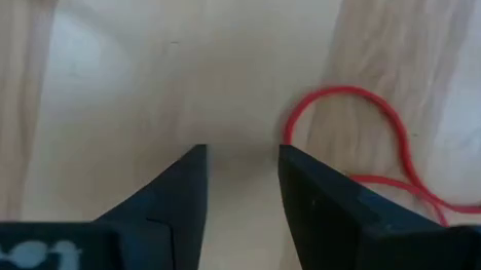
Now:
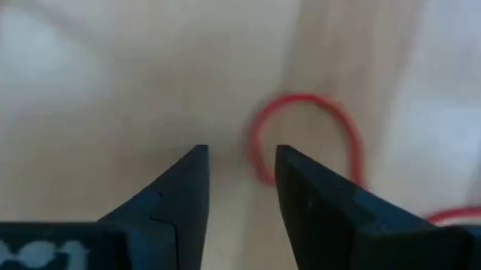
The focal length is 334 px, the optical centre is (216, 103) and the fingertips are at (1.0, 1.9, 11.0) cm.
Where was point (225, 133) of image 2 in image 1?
[258, 126]
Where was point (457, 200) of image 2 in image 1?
out of view
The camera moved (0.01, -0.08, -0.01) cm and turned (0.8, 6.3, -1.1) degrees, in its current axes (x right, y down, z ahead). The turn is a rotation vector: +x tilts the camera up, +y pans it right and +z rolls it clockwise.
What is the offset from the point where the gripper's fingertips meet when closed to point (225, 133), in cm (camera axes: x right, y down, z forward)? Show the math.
In image 1: (258, 126)
Lens distortion: small
Corrected for the turn = (258, 126) rotated by (-0.8, -6.3, 1.1) degrees = (221, 131)
Parallax in x = 221 - 225 = -4 px, too small to triangulate
Depth by eye: about 11.0 cm
Right of the camera = (x - centre x) * depth / focal length = (225 - 216) * 11.0 / 334 = 0.3 cm
Down from the camera = (y - centre y) * depth / focal length = (133 - 103) * 11.0 / 334 = 1.0 cm
Offset = (right, down, depth) - fingertips = (0.3, 1.0, 11.0) - (1.0, 1.9, 11.0) = (-0.7, -0.9, 0.0) cm
Would closing now pinch that exact spot? yes
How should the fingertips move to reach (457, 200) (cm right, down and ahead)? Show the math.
In image 1: out of view, so can't triangulate
Depth by eye: about 13.3 cm
Right of the camera: about 9.8 cm
Down from the camera: about 3.9 cm
Offset = (right, down, depth) - fingertips = (9.8, 3.9, 13.3) - (1.0, 1.9, 11.0) = (8.8, 2.0, 2.3) cm
Would closing now pinch that exact spot? no
